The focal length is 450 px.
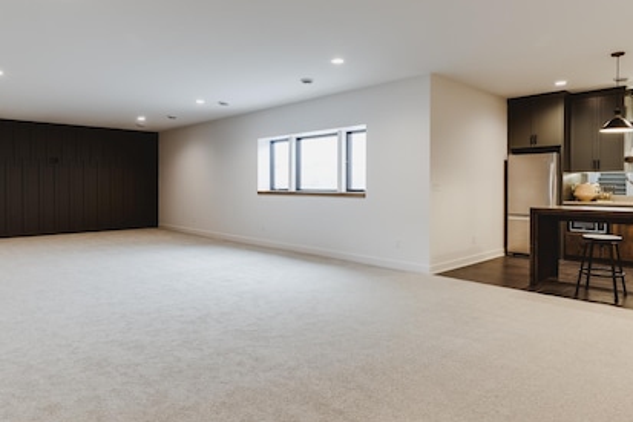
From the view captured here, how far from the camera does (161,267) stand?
6283 millimetres

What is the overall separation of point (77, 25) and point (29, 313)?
260cm

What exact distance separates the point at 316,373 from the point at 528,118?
596cm

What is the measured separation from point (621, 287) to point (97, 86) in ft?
23.7

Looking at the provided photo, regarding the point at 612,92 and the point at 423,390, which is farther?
the point at 612,92

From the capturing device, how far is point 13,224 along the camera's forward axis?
32.3 ft

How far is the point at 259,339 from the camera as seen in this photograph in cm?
336

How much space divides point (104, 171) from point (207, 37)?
782 cm

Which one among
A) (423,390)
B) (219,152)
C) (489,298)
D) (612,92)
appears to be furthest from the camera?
(219,152)

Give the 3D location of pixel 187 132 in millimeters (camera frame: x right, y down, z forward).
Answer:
(-2929, -1792, 10357)

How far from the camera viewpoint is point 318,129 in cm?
714

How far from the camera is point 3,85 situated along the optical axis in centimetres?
650

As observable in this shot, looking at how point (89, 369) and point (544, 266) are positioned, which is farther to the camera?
point (544, 266)

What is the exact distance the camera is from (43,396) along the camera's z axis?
2.51 meters

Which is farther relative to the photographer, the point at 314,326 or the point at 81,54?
the point at 81,54

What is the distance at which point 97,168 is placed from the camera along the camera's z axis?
430 inches

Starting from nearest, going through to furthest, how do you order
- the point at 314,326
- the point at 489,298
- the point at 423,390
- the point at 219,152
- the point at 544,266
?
the point at 423,390 → the point at 314,326 → the point at 489,298 → the point at 544,266 → the point at 219,152

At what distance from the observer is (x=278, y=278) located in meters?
5.49

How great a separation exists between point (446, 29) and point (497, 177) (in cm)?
361

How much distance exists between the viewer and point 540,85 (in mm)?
6256

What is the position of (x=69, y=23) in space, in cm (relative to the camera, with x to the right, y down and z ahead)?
(-218, -166, 403)

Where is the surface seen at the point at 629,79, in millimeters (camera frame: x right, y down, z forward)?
(4166, -1756, 5825)

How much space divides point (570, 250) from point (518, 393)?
527cm
